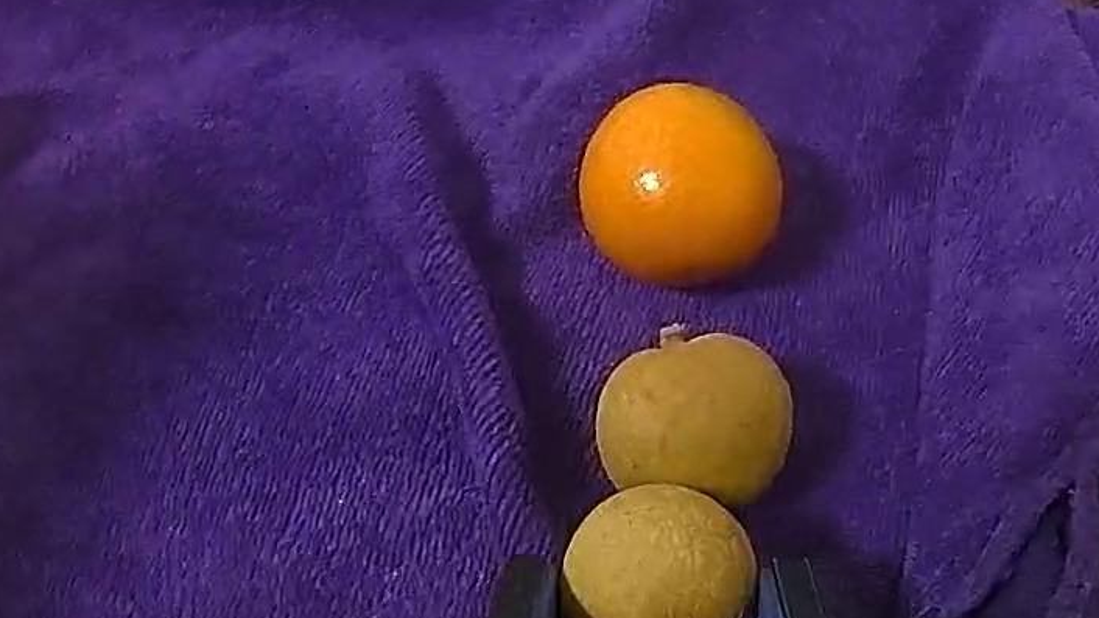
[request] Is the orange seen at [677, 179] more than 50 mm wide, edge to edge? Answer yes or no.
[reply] No
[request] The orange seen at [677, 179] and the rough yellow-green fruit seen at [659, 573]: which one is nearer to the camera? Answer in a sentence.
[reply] The rough yellow-green fruit is nearer.
